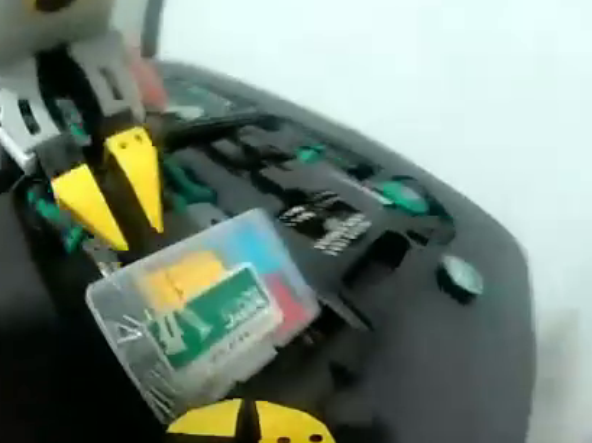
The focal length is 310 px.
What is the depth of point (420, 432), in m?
0.150
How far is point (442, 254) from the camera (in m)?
0.276
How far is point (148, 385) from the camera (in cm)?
11.9
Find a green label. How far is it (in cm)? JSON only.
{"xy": [232, 313], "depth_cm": 14.8}
